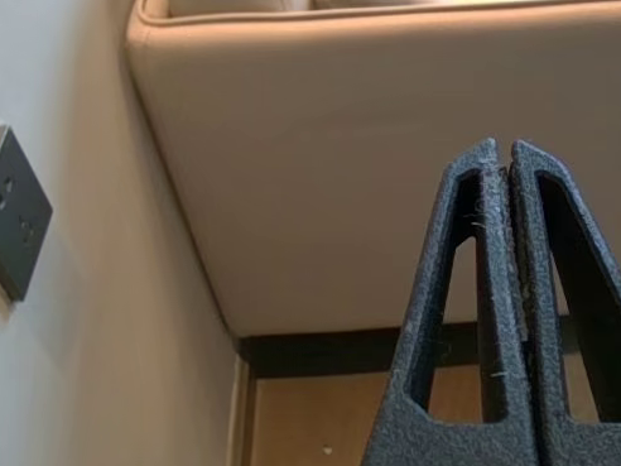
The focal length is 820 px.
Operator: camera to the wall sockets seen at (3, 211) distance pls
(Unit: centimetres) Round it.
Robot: It's 54 cm away.
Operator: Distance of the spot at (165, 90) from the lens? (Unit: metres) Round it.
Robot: That's 0.85 m.
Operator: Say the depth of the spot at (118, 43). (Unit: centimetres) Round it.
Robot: That's 81 cm.
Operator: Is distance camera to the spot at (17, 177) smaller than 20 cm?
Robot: no
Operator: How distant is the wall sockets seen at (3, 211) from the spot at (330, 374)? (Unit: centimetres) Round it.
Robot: Roughly 84 cm.
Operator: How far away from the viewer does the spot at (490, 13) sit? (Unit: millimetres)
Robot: Estimated at 786 mm.
